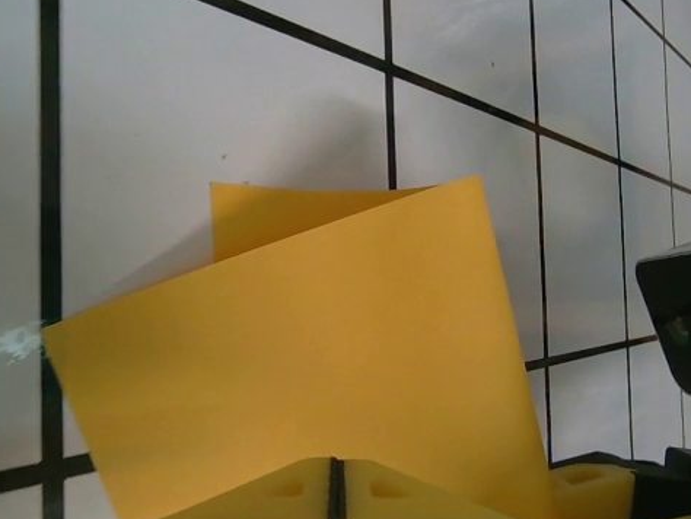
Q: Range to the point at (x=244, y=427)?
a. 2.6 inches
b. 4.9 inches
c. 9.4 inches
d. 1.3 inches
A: b
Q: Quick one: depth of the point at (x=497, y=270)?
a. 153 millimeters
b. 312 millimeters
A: a
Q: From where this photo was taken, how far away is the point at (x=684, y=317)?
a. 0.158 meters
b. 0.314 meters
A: a
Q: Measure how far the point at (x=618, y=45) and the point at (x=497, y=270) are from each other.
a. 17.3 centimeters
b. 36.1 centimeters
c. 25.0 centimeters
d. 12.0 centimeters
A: c
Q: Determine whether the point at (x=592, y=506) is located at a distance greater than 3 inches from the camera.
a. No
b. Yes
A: b
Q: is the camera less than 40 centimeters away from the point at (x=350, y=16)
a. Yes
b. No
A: a
